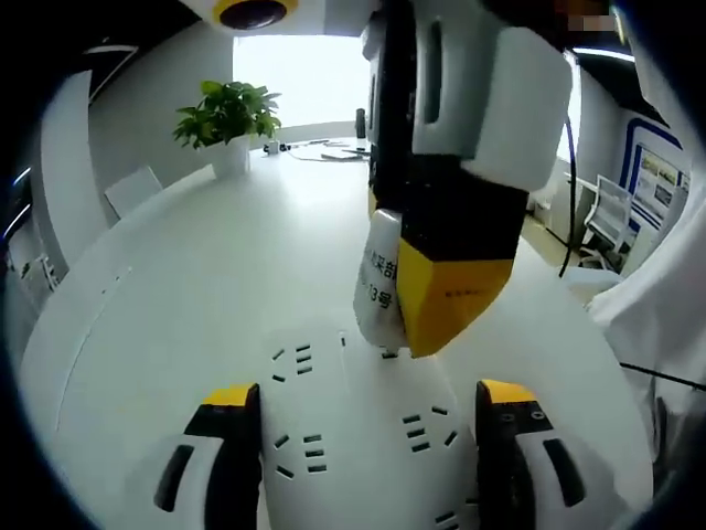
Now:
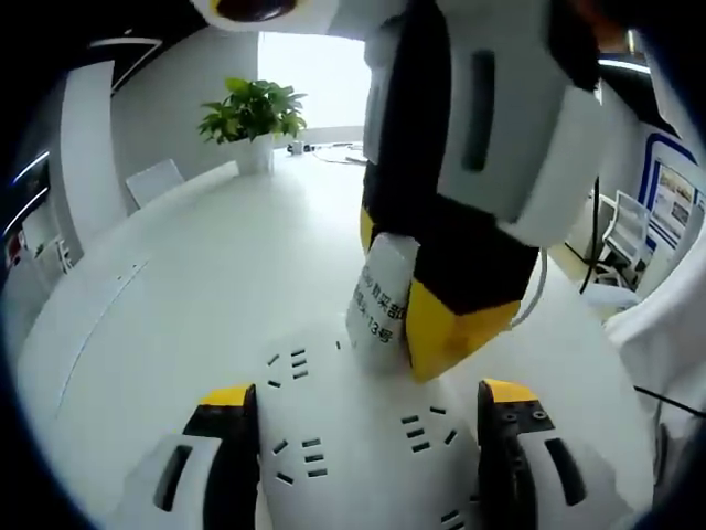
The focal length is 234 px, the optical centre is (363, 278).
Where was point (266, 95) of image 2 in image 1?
[240, 97]
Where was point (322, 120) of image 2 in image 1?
[295, 119]
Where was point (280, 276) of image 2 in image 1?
[266, 275]
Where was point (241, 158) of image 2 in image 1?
[217, 161]
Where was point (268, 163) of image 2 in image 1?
[245, 165]
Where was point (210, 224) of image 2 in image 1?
[192, 230]
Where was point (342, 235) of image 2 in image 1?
[324, 230]
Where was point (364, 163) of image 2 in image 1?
[341, 159]
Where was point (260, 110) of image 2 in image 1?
[235, 112]
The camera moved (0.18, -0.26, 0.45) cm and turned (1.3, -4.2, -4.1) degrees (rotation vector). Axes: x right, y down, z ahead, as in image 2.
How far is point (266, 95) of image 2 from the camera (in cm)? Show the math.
Match in image 1: (240, 97)
Lens distortion: too large to triangulate
Depth ≈ 50.4 cm
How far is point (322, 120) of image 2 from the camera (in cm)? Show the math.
Match in image 1: (295, 119)
Lens distortion: too large to triangulate
Depth ≈ 177.3 cm
